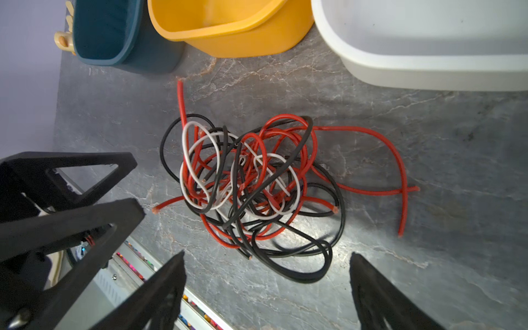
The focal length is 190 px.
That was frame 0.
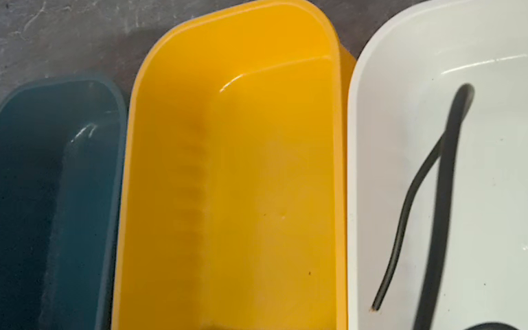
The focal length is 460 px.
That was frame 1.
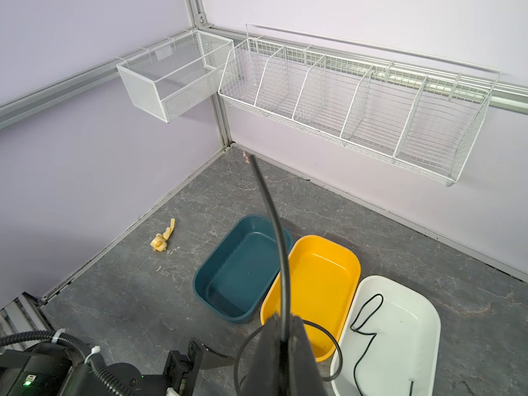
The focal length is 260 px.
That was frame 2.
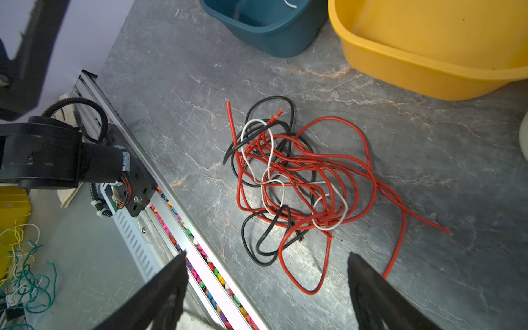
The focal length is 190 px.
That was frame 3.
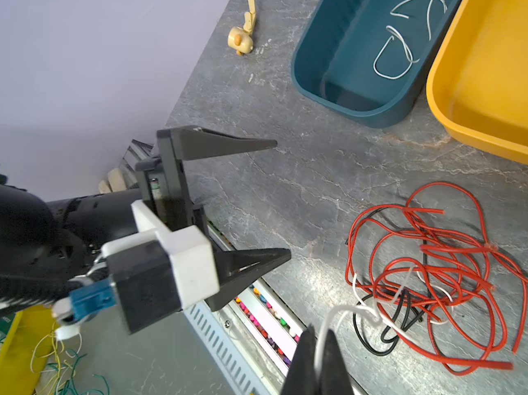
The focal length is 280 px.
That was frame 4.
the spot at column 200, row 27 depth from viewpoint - 61.9 cm.
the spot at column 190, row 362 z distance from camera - 45.8 cm.
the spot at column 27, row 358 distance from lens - 67.6 cm.
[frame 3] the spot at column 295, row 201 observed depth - 21.9 cm.
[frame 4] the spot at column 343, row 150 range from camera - 35.6 cm.
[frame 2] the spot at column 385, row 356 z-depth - 52.7 cm.
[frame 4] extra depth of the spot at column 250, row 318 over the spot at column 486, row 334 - 18.0 cm.
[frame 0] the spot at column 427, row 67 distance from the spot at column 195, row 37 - 15.5 cm.
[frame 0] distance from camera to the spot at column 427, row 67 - 8.3 cm.
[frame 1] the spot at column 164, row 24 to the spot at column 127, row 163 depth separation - 10.7 cm.
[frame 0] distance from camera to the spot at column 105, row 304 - 34.0 cm.
